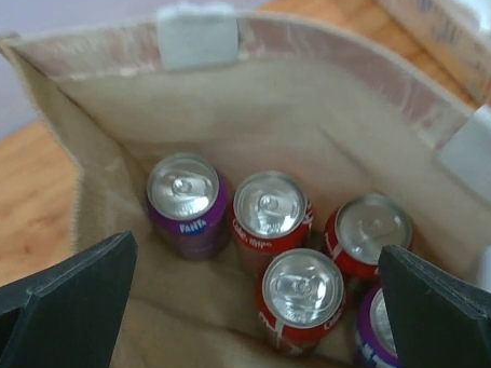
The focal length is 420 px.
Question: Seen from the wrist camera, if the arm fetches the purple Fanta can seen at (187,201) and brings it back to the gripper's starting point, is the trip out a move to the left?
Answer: Yes.

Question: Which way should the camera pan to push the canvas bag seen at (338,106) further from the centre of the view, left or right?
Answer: Left.

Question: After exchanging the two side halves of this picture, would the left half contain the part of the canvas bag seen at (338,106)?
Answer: Yes.

